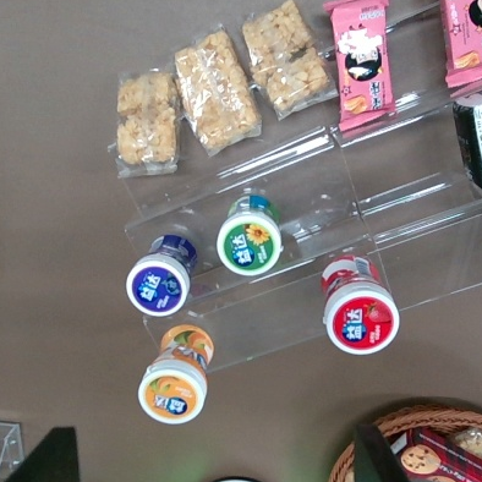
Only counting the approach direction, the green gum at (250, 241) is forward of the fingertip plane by 25.8 centimetres.
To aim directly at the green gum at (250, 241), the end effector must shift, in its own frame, up.
